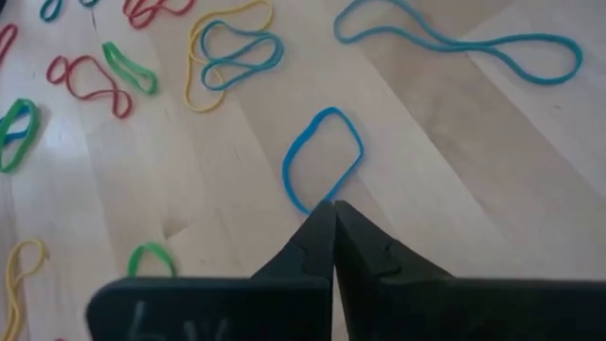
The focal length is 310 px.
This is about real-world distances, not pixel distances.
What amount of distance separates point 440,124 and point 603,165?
7.8cm

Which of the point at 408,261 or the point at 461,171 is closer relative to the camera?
the point at 408,261

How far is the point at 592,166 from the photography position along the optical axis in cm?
15.3

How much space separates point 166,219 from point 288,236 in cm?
9.6

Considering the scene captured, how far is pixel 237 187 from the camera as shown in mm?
213

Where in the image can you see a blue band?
(322, 155)

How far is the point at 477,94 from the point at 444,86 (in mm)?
19

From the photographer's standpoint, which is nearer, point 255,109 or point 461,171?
point 461,171

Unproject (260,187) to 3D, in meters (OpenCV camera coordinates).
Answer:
(-0.027, 0.011, 0.207)

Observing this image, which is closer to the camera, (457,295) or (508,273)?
(457,295)

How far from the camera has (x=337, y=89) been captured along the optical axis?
208 mm

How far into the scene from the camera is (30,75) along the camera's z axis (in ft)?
1.064

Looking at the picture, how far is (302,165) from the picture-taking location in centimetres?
20.2

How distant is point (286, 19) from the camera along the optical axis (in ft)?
0.774

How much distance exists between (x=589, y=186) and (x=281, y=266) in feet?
0.563

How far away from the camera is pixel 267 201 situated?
0.203 meters

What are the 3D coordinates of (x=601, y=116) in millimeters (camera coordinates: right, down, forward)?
(154, -28, 157)

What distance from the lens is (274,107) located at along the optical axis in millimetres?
220
